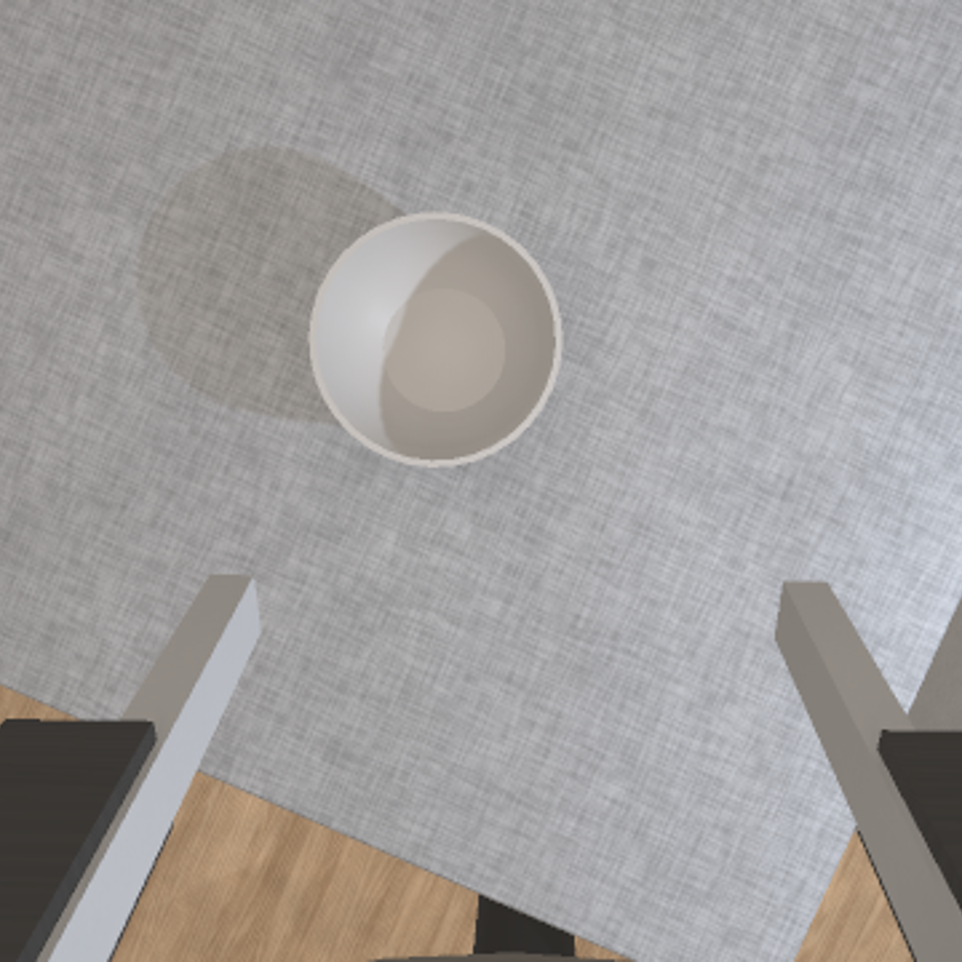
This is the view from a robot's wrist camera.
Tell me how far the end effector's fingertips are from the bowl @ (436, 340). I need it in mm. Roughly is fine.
304 mm, roughly.
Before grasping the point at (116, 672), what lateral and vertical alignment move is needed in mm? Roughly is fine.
It needs 198 mm left and 195 mm down.
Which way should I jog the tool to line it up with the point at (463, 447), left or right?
Left for the point at (463, 447).
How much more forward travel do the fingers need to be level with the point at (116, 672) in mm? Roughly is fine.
About 241 mm.
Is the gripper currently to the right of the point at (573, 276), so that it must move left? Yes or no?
no
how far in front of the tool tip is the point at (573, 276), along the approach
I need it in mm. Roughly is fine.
About 313 mm along the axis.
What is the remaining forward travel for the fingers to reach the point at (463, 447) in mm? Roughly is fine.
Approximately 257 mm.
